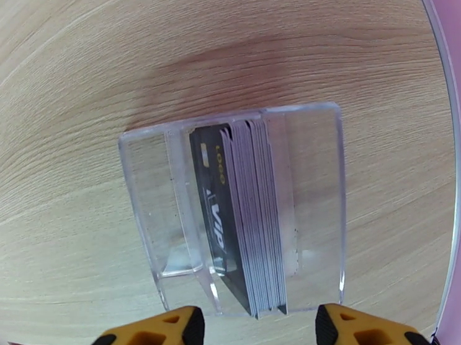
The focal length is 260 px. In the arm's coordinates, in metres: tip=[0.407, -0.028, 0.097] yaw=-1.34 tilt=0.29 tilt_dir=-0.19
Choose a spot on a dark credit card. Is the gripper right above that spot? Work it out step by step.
Dark credit card: at (228, 248)
Spot straight below the gripper: (255, 283)
Offset right in the image ≈ -0.011 m
Offset up in the image ≈ 0.015 m
Image right, in the arm's axes = (cos(yaw), sin(yaw)) = (cos(-1.34), sin(-1.34)) = (0.229, -0.973)
Image up, in the arm's axes = (-sin(yaw), cos(yaw)) = (0.973, 0.229)
Move = offset right × image right + offset up × image up = -0.011 × (0.229, -0.973) + 0.015 × (0.973, 0.229) = (0.012, 0.014) m
New position = tip + move = (0.407, -0.028) + (0.012, 0.014) = (0.419, -0.014) m
Length of the move = √(0.012² + 0.014²) = 0.018 m
Lined up (within 0.02 m)? 0.018 < 0.02, so yes
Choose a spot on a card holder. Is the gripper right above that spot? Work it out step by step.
Card holder: at (304, 132)
Spot straight below the gripper: (255, 283)
Offset right in the image ≈ 0.039 m
Offset up in the image ≈ 0.067 m
Image right, in the arm's axes = (cos(yaw), sin(yaw)) = (cos(-1.34), sin(-1.34)) = (0.229, -0.973)
Image up, in the arm's axes = (-sin(yaw), cos(yaw)) = (0.973, 0.229)
Move = offset right × image right + offset up × image up = 0.039 × (0.229, -0.973) + 0.067 × (0.973, 0.229) = (0.074, -0.023) m
New position = tip + move = (0.407, -0.028) + (0.074, -0.023) = (0.481, -0.051) m
Length of the move = √(0.074² + (-0.023)²) = 0.077 m
Lined up (within 0.02 m)? 0.077 ≥ 0.02, so no
